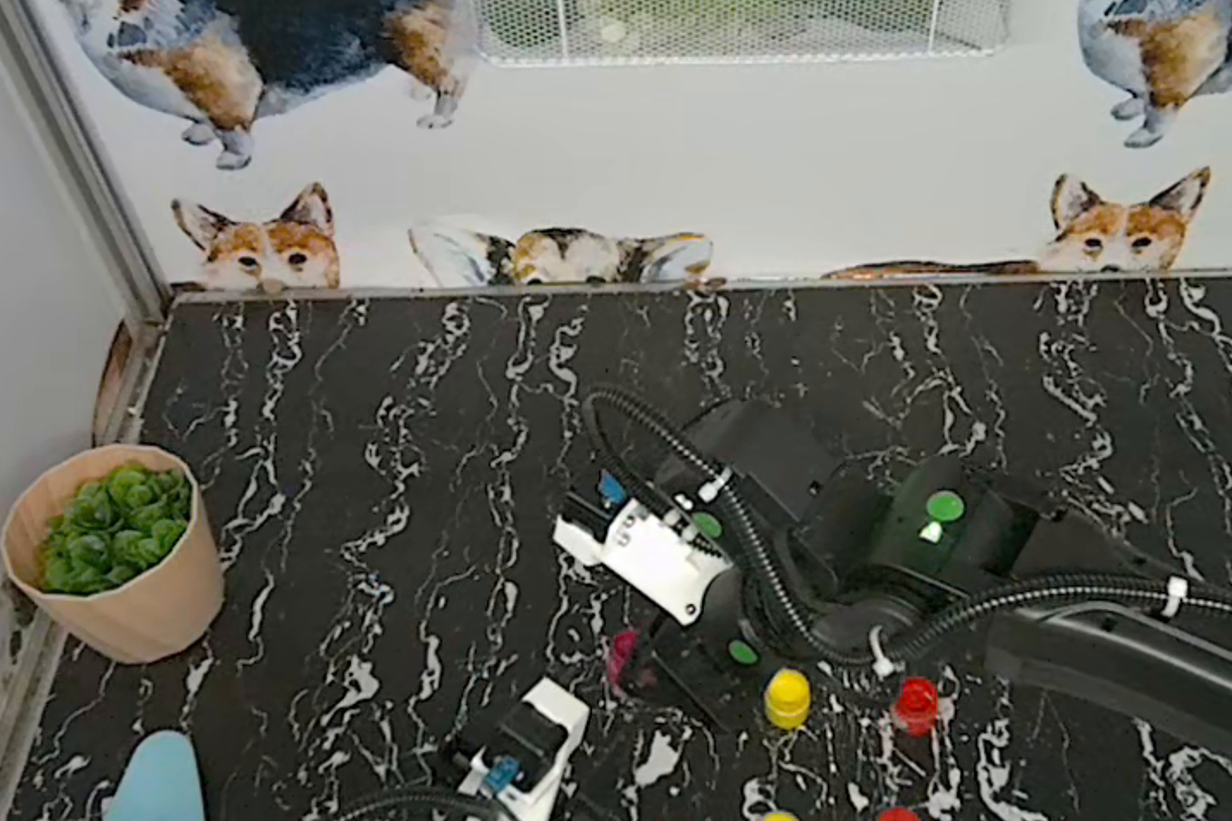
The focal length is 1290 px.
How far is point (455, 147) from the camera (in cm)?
116.4
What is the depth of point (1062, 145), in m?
1.179
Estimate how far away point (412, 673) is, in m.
0.979
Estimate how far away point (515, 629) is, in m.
1.009
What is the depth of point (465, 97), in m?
1.131
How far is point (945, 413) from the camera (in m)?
1.143
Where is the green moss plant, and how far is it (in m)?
(121, 520), 0.927 m
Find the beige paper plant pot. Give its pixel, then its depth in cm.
(140, 617), 90.5 cm
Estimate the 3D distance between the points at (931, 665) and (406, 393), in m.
0.733
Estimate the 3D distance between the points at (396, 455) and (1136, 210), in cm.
72.9
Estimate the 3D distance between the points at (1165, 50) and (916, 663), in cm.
76.7
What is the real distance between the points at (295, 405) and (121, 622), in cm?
29.3
